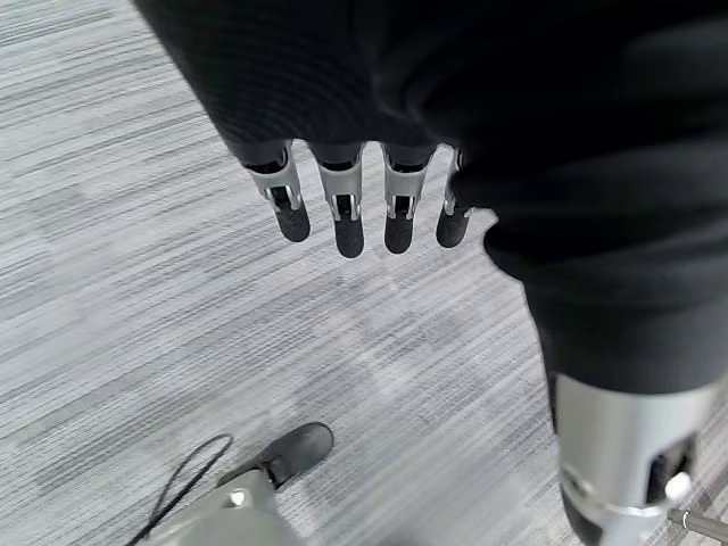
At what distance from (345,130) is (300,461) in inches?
20.72

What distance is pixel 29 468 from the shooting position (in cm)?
48.0

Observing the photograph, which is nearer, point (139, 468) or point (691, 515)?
point (139, 468)

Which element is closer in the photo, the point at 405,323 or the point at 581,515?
the point at 581,515

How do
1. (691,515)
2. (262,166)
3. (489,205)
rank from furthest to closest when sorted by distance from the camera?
1. (691,515)
2. (262,166)
3. (489,205)

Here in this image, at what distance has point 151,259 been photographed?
56.7cm

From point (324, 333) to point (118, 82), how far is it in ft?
1.885

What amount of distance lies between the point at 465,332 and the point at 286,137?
23.63 inches

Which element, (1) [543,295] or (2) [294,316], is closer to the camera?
(1) [543,295]

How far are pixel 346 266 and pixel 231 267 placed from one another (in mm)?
189

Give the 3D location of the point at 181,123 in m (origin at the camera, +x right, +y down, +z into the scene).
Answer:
(-0.335, -0.300, 0.630)

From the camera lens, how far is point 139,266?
1.841 ft

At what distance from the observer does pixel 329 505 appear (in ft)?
1.779

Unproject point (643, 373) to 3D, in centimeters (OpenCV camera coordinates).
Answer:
(4.7, 1.4, 6.2)

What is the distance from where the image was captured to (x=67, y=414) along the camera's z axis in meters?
0.503

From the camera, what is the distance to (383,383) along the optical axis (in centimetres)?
59.2

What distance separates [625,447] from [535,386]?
2.119ft

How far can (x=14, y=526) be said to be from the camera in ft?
1.517

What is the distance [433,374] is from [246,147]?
567mm

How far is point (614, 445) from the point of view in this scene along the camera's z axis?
7.1 centimetres

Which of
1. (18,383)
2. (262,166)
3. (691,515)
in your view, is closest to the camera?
(262,166)

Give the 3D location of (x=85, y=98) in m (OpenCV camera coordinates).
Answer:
(-0.492, -0.336, 0.611)

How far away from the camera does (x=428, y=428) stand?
593 millimetres
